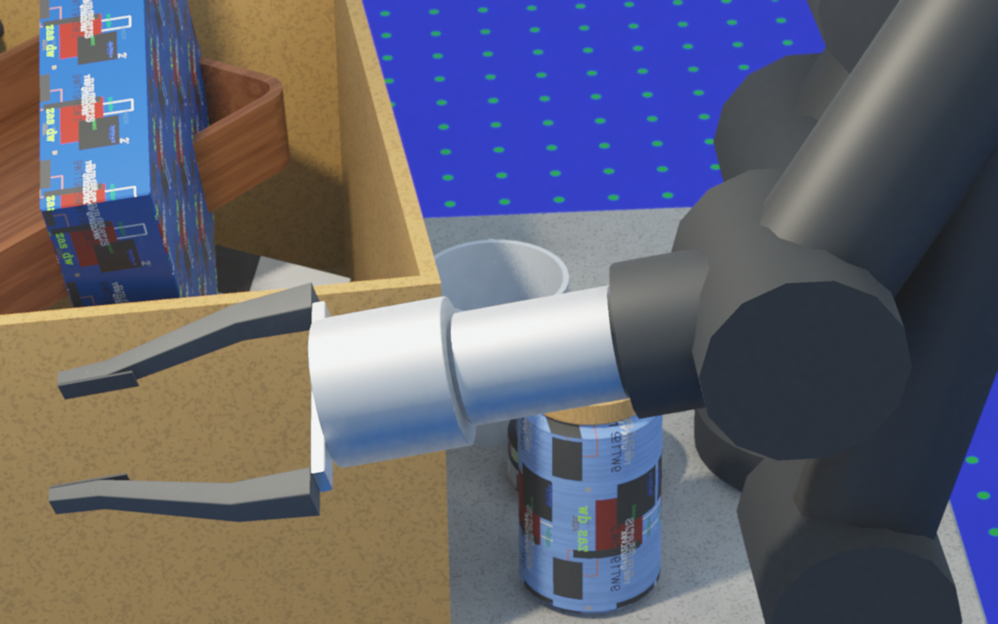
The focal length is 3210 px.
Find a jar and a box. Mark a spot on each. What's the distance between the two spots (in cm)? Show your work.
Jar: pixel (590, 506), depth ≈ 164.3 cm
Box: pixel (124, 150), depth ≈ 151.6 cm
Gap across the image ≈ 28.4 cm
Depth gap = 164.3 - 151.6 = 12.7 cm
Straight-line distance = sqrt(gap across the image^2 + depth gap^2) = sqrt(28.4^2 + 12.7^2) = 31.1 cm
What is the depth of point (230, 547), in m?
1.608
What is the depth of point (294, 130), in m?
1.936
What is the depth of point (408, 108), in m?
3.632
